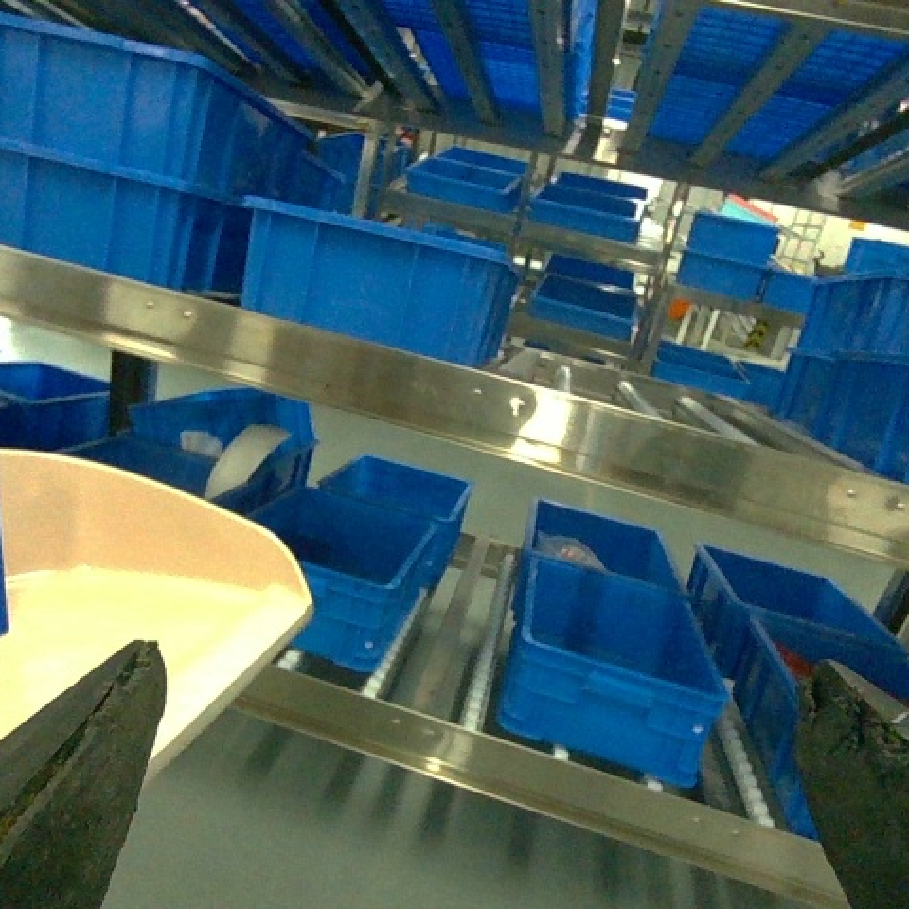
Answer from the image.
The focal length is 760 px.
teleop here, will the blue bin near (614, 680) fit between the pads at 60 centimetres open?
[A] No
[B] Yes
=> [B] Yes
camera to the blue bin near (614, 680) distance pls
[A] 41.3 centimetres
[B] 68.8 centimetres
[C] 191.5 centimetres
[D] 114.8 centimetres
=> [D] 114.8 centimetres
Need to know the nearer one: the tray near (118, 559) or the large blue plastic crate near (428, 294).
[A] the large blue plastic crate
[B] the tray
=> [B] the tray
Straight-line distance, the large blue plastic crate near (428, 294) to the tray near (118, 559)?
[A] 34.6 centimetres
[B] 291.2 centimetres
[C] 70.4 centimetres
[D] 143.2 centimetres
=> [C] 70.4 centimetres
